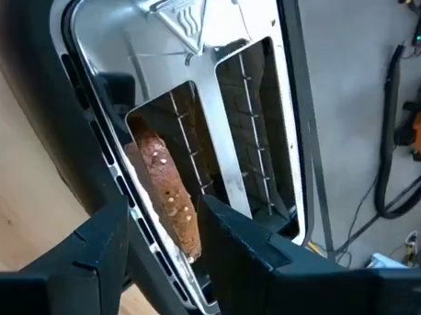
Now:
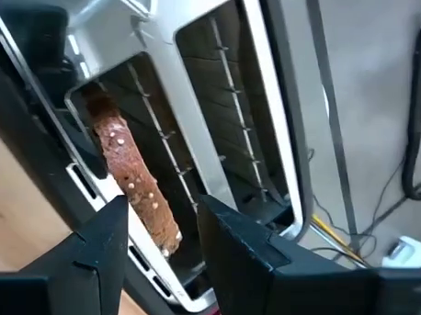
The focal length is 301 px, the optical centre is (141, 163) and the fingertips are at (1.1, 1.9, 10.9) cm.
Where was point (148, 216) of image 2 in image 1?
[182, 227]
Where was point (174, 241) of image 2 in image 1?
[198, 249]
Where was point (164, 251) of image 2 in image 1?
[190, 258]
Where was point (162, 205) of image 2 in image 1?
[193, 217]
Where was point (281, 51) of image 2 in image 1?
[297, 84]
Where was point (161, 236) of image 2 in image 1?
[189, 245]
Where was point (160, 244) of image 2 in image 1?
[187, 252]
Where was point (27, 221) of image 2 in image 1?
[34, 228]
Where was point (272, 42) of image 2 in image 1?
[290, 75]
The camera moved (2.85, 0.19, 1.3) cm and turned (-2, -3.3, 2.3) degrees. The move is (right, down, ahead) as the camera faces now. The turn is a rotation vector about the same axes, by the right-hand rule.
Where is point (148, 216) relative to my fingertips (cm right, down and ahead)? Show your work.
Match in image 1: (182, 227)
Lens distortion: small
Corrected for the turn = (182, 227) rotated by (2, 3.3, -2.3) degrees = (202, 215)
Shift in x = 202 - 148 = 54 px
Pixels from centre = 202 - 141 = 61 px
Depth = (focal length * move right - pixels from centre * move ahead) / shift = (301 * 2.85 - 61 * 1.3) / 54 = (857.85 - 79.3) / 54 = 778.55 / 54 = 14.4 cm
Right of the camera = (x - centre x) * depth / focal length = (148 - 141) * 14.4 / 301 = 0.3 cm
Down from the camera = (y - centre y) * depth / focal length = (216 - 163) * 14.4 / 301 = 2.5 cm
From the fingertips = (right, down, depth) - fingertips = (0.3, 2.5, 14.4) - (1.1, 1.9, 10.9) = (-0.8, 0.6, 3.5) cm
Between the fingers? no
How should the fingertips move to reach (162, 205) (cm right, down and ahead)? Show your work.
Match in image 1: (193, 217)
Lens distortion: small
Corrected for the turn = (193, 217) rotated by (2, 3.3, -2.3) degrees = (213, 204)
Shift in x = 213 - 162 = 51 px
Pixels from centre = 213 - 141 = 72 px
Depth = (focal length * move right - pixels from centre * move ahead) / shift = (301 * 2.85 - 72 * 1.3) / 51 = (857.85 - 93.6) / 51 = 764.25 / 51 = 15.0 cm
Right of the camera = (x - centre x) * depth / focal length = (162 - 141) * 15.0 / 301 = 1.0 cm
Down from the camera = (y - centre y) * depth / focal length = (205 - 163) * 15.0 / 301 = 2.1 cm
From the fingertips = (right, down, depth) - fingertips = (1.0, 2.1, 15.0) - (1.1, 1.9, 10.9) = (-0.1, 0.2, 4.1) cm
Between the fingers? no
